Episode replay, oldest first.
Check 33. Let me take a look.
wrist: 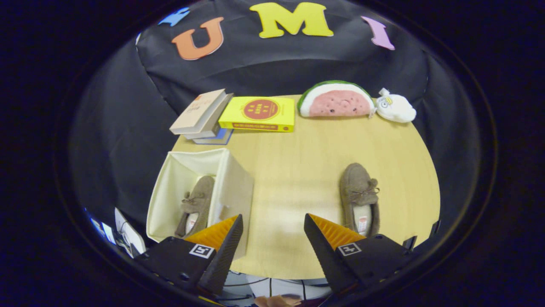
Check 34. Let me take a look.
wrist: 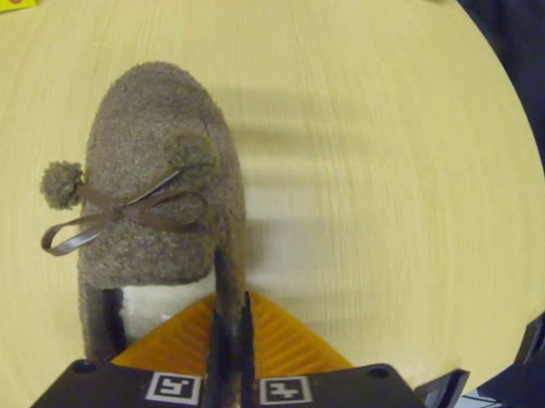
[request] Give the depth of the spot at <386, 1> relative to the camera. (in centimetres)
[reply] 27.5 cm
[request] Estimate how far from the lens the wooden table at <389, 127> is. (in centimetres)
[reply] 22.4 cm
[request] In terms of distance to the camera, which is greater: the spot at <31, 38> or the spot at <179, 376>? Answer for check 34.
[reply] the spot at <31, 38>
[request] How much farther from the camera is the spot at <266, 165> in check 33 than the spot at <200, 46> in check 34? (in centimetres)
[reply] 19.3 cm
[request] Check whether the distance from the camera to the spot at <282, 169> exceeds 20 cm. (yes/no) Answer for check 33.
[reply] yes
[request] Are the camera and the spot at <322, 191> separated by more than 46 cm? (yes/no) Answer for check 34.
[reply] no
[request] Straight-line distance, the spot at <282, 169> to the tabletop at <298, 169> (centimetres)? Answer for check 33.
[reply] 4.5 cm
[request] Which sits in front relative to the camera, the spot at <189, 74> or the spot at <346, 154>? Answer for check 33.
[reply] the spot at <346, 154>
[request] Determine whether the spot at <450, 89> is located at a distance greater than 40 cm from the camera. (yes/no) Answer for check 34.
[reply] no
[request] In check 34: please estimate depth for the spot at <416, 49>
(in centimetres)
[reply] 25.9 cm
